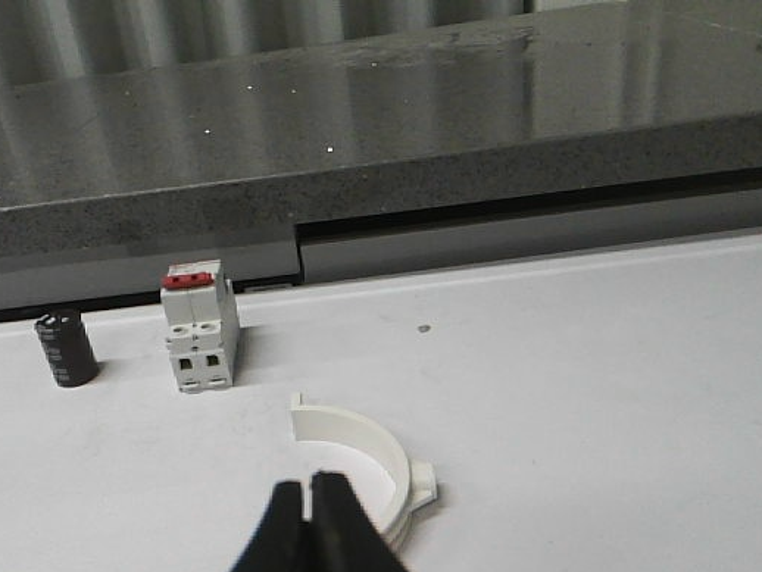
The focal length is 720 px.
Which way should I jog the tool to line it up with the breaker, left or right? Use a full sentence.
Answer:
The breaker lies to the gripper's left.
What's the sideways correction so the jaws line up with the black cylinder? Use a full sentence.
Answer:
To line the gripper up with the black cylinder, it needs to move 165 millimetres left.
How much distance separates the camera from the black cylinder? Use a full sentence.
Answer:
The z-distance from the camera to the black cylinder is 479 millimetres.
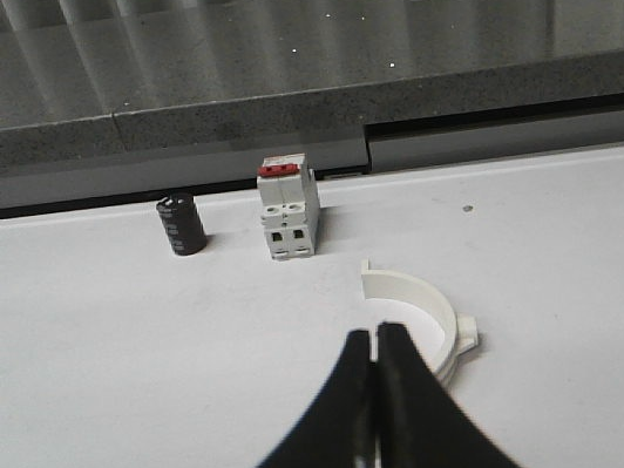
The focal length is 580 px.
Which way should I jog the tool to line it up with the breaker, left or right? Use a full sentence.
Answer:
The breaker lies to the gripper's left.
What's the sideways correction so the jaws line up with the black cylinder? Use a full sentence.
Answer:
To line the gripper up with the black cylinder, it needs to move 165 millimetres left.
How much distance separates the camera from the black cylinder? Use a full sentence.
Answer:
The z-distance from the camera to the black cylinder is 478 millimetres.
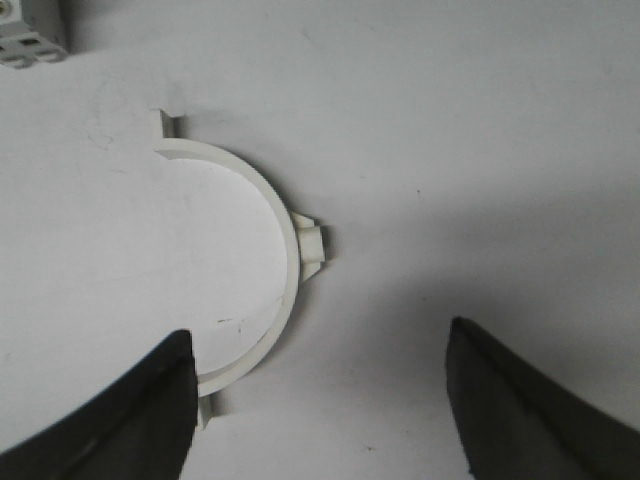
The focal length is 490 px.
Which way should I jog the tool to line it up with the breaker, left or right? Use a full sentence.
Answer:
The breaker lies to the gripper's left.
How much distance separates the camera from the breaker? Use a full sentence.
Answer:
The z-distance from the camera to the breaker is 228 millimetres.
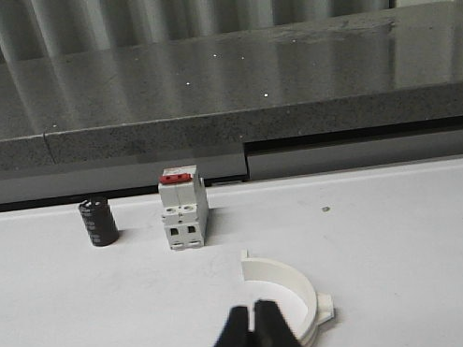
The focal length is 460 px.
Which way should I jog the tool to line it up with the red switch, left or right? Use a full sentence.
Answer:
The red switch lies to the gripper's left.
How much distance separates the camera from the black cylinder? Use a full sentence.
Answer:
The z-distance from the camera to the black cylinder is 479 millimetres.
